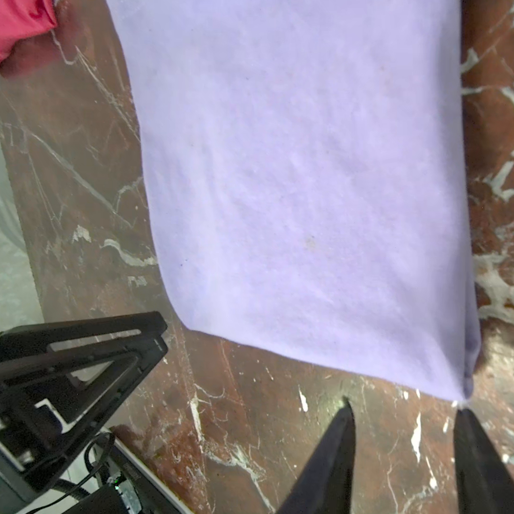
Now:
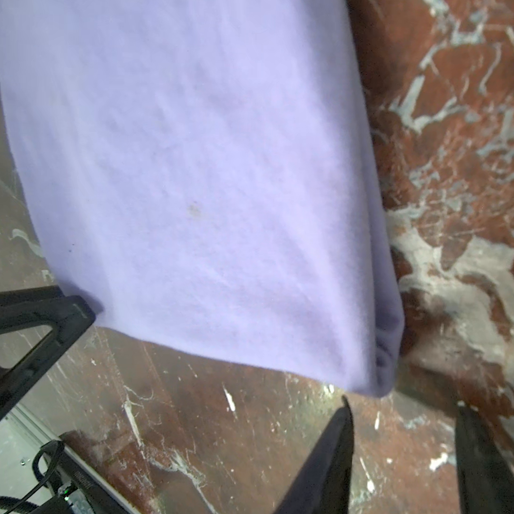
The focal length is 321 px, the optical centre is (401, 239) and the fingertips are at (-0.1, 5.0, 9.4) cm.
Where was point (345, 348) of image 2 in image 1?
[434, 361]
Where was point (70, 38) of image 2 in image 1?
[221, 105]
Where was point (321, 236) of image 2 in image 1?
[431, 274]
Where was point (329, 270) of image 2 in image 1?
[432, 301]
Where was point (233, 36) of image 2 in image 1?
[368, 123]
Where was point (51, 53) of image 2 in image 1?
[200, 112]
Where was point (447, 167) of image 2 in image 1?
out of view
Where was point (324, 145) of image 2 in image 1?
[443, 209]
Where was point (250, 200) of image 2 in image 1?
[361, 239]
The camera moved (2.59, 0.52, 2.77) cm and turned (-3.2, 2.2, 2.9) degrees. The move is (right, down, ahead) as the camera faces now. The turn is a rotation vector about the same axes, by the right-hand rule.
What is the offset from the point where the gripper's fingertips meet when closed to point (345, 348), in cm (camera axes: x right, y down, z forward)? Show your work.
Match in image 1: (434, 361)
Lens distortion: small
Without the rotation = (434, 361) rotated by (3.2, -2.2, -2.9) degrees = (427, 339)
Disparity in x = 427 − 345 = 82 px
Pixels from centre = 427 − 401 = 26 px
Depth = (focal length × move right − pixels from centre × move ahead) / disparity = (321 × 2.59 − 26 × 2.77) / 82 = (831.39 − 72.02) / 82 = 759.37 / 82 = 9.3 cm
Right of the camera = (x − centre x) × depth / focal length = (345 − 401) × 9.3 / 321 = -1.6 cm
Down from the camera = (y − centre y) × depth / focal length = (348 − 239) × 9.3 / 321 = 3.2 cm
Offset = (right, down, depth) − fingertips = (-1.6, 3.2, 9.3) − (-0.1, 5.0, 9.4) = (-1.5, -1.8, -0.1) cm
Between the fingers? no
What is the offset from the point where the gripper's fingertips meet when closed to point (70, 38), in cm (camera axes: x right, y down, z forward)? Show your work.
Match in image 1: (221, 105)
Lens distortion: small
Without the rotation = (221, 105) rotated by (3.2, -2.2, -2.9) degrees = (192, 90)
Disparity in x = 192 − 70 = 122 px
Pixels from centre = 192 − 401 = -209 px
Depth = (focal length × move right − pixels from centre × move ahead) / disparity = (321 × 2.59 − (-209) × 2.77) / 122 = (831.39 − (-578.93)) / 122 = 1410.32 / 122 = 11.6 cm
Right of the camera ≈ -12.0 cm
Down from the camera ≈ -6.8 cm
Offset = (right, down, depth) − fingertips = (-12.0, -6.8, 11.6) − (-0.1, 5.0, 9.4) = (-11.9, -11.8, 2.2) cm
Between the fingers? no
